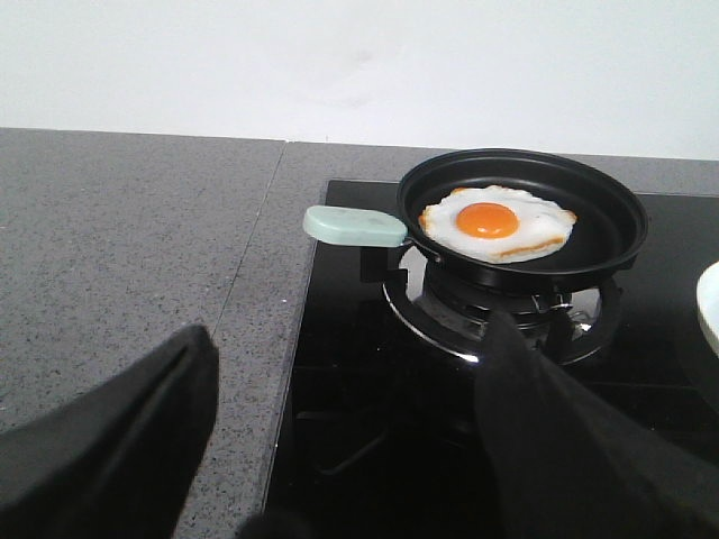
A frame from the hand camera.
(1) Suppose the planner mirrors the frame horizontally. Which side, right or left, holds the fried egg seen at (495,224)?
Solution: left
(2) If the fried egg seen at (495,224) slides right in the image, does the sideways gap between it and the pale green handle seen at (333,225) get smaller?
Solution: no
(3) If the pan seen at (608,236) gets towed away from the middle of the image, which side goes last, right or left?
Solution: left
